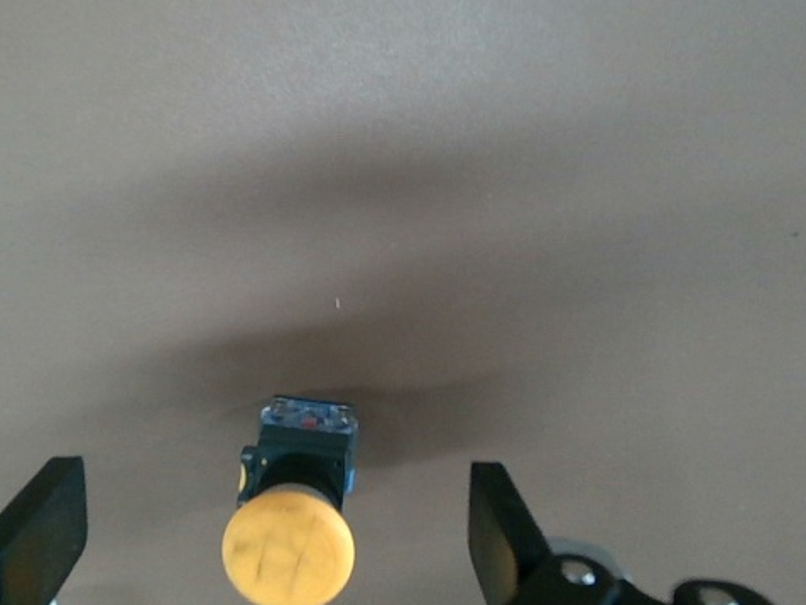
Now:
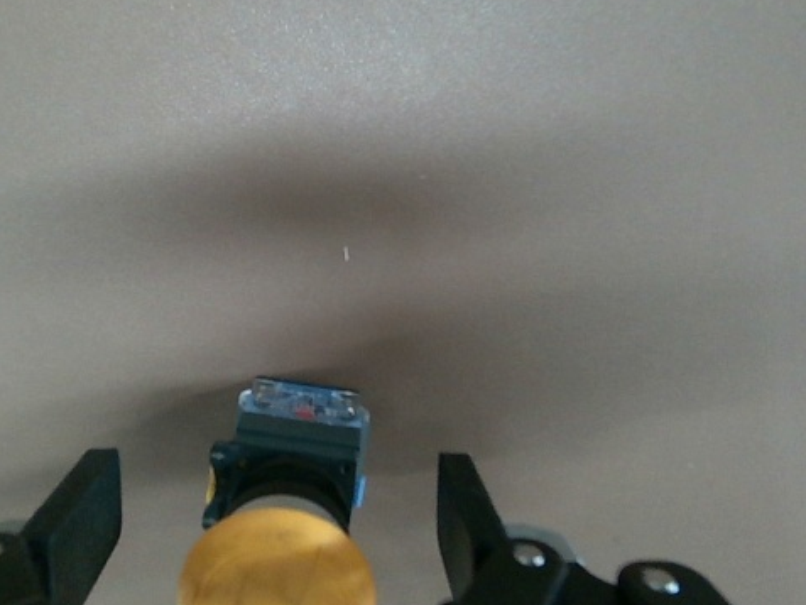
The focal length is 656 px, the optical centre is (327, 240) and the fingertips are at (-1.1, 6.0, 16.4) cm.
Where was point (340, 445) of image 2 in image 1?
[335, 447]
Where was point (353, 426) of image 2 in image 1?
[346, 433]
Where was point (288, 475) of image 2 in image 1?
[296, 469]
